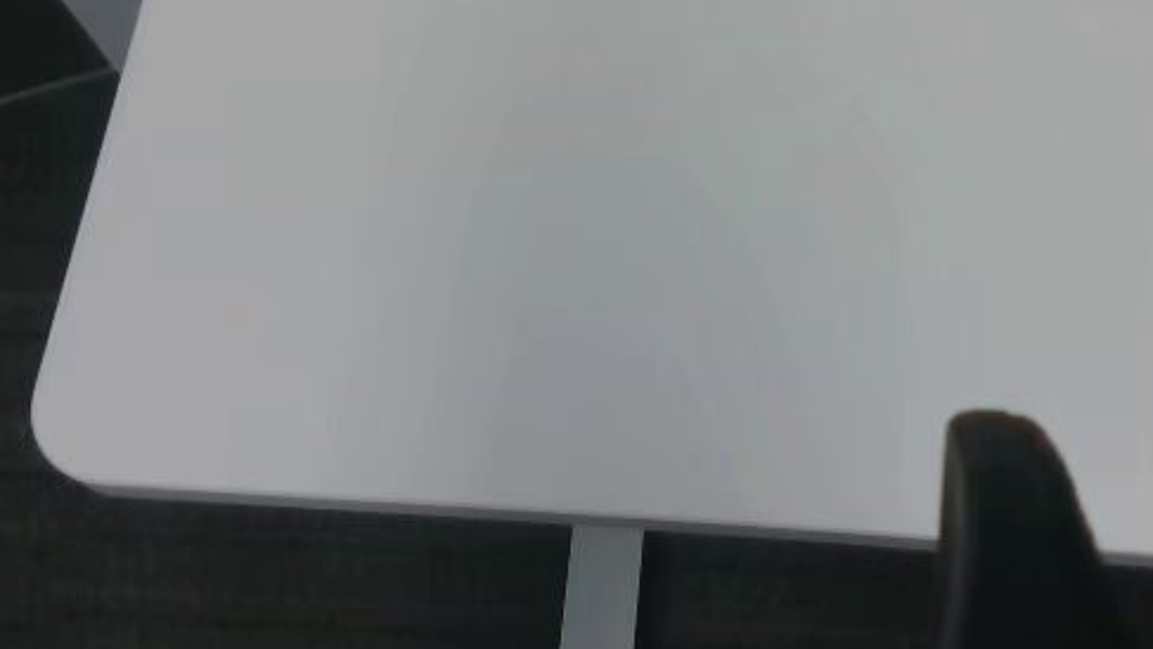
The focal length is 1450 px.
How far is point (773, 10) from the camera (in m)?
0.54
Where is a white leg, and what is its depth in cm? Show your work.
Pixel: (604, 553)
Edges: (563, 627), (634, 633)
Size in the image = √((634 − 563)² + (633 − 627)²) = 71 px
Actual size ≈ 5.7 cm
Distance from the camera = focal length × actual size ÷ size in the image = 1450 × 5.7 ÷ 71 = 116.4 cm
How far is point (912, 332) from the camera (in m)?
0.48
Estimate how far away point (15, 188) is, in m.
1.38
